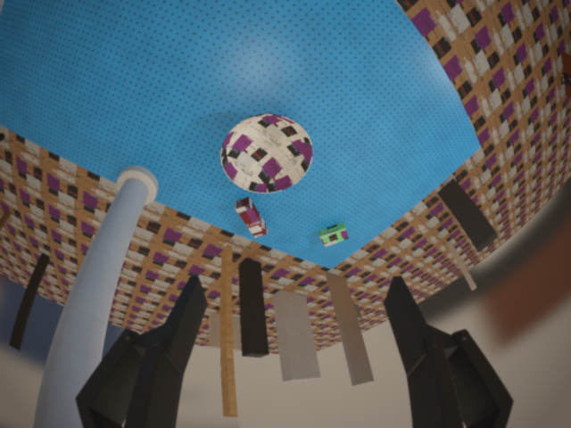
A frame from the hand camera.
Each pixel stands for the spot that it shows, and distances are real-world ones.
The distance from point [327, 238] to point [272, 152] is 27.4 centimetres.
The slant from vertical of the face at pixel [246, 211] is 89°.
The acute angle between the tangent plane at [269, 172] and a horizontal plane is 38°.
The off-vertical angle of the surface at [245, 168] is 51°.
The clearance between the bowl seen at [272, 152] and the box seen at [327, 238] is 20.2 centimetres.
